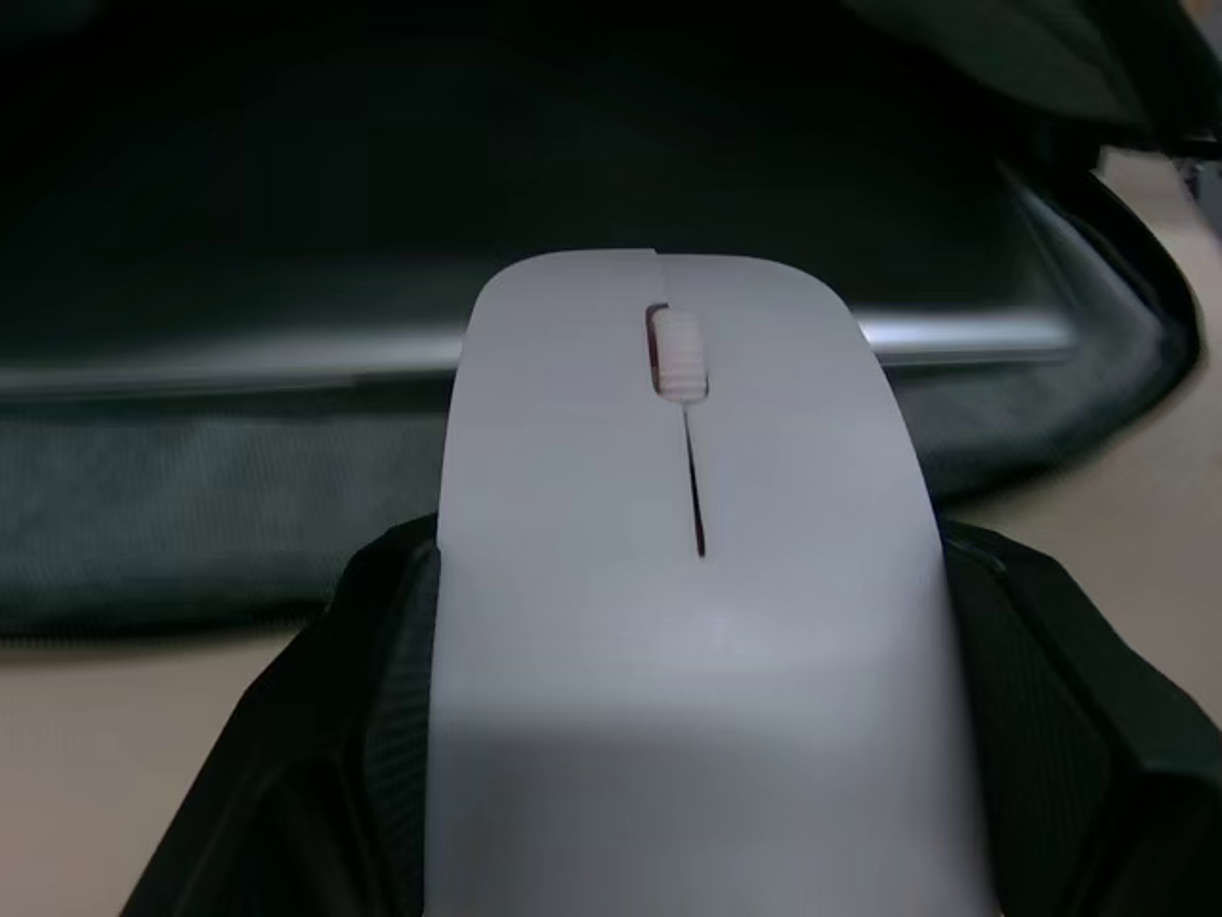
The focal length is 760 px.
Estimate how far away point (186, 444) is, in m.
0.135
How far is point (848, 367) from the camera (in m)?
0.096
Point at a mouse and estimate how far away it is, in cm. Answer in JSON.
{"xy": [697, 705], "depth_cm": 7.2}
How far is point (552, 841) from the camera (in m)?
0.068
